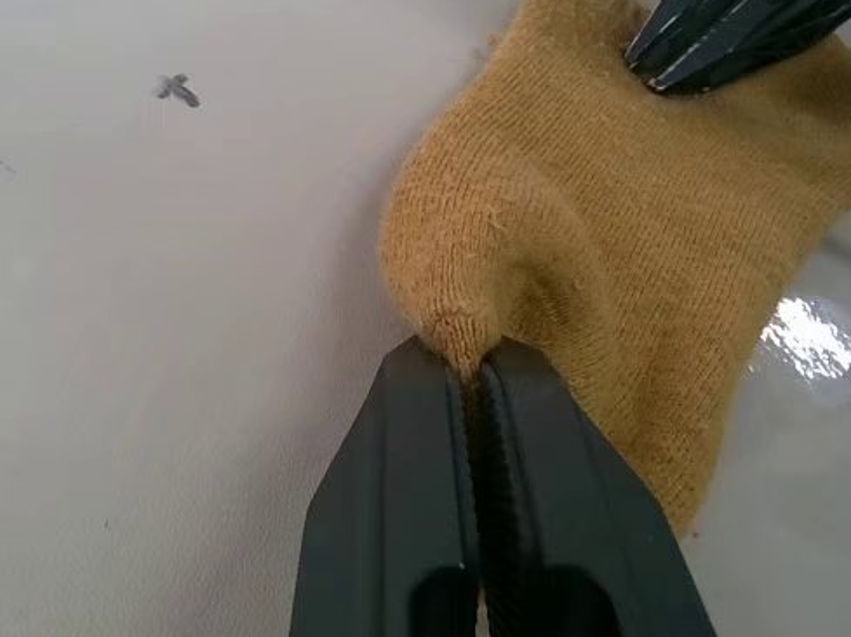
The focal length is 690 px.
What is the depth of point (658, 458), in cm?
10.2
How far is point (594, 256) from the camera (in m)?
0.114
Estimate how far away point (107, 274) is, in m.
0.100
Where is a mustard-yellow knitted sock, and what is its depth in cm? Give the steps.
Pixel: (601, 221)
Edge pixels: (445, 110), (778, 297)
Apparent size = √((778 - 445)² + (297 - 110)²) = 382 px
True size ≈ 7.2 cm
Depth = focal length × true size / apparent size = 690 × 7.2 / 382 = 13.0 cm
